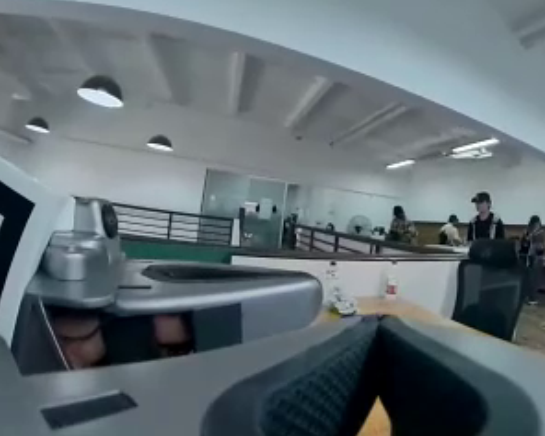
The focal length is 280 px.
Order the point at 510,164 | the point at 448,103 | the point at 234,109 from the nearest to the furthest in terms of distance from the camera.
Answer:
the point at 448,103
the point at 510,164
the point at 234,109

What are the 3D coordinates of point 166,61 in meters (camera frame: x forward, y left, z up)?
(4.333, 1.866, 2.438)

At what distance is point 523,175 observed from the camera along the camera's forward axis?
3.72m

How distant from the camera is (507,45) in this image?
1.77 m

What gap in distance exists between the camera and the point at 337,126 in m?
5.25

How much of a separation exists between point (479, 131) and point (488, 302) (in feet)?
5.07

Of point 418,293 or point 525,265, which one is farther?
point 418,293

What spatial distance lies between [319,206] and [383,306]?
4.21 meters

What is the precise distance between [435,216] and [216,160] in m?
4.50

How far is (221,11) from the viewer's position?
1364 millimetres

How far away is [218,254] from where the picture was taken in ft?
4.49

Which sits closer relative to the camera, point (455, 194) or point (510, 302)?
point (510, 302)

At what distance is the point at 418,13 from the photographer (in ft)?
5.21

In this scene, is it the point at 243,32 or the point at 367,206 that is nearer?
the point at 243,32

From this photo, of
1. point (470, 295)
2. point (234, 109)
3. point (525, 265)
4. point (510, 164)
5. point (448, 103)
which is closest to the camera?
point (525, 265)

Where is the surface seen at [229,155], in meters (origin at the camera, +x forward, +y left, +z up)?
(5.798, 0.901, 1.241)

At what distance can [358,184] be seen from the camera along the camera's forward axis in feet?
17.29

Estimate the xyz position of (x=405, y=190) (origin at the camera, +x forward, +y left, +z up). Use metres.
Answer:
(4.940, -2.536, 0.513)

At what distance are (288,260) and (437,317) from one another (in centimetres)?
77.0

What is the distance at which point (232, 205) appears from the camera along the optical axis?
20.237 ft

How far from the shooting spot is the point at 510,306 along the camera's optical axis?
1112 millimetres

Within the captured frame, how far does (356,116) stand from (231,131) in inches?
100.86

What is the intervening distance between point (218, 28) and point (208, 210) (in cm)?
492.8
